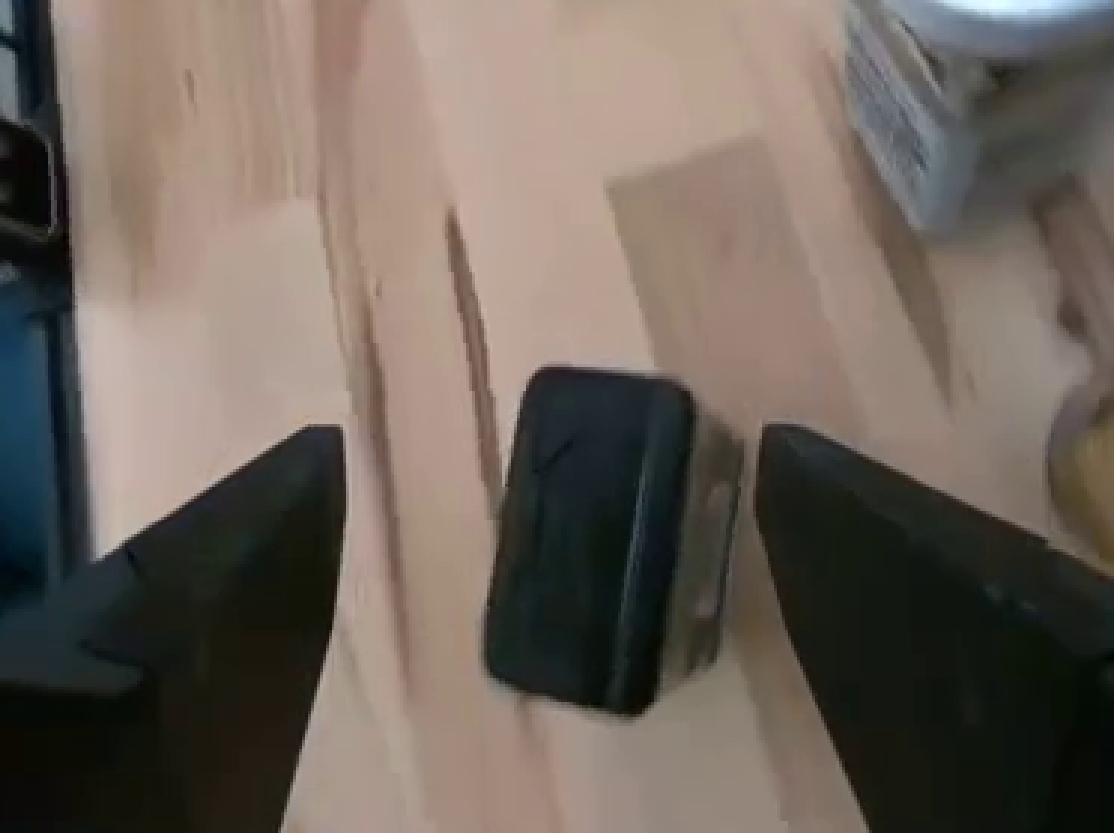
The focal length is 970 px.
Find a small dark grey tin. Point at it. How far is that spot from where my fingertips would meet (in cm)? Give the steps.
Where the fingertips would meet: pixel (567, 473), depth ≈ 10.9 cm
Small dark grey tin: pixel (601, 538), depth ≈ 16.6 cm
Forward = object depth - fingertip depth = 16.6 - 10.9 = 5.7 cm
Right of the fingertips ≈ 1.2 cm
Down from the fingertips ≈ 2.1 cm
Distance = √(forward² + right² + down²) = √(5.7² + 1.2² + 2.1²) = 6.2 cm
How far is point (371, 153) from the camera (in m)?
0.298
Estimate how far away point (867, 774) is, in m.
0.085
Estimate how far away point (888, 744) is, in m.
0.081
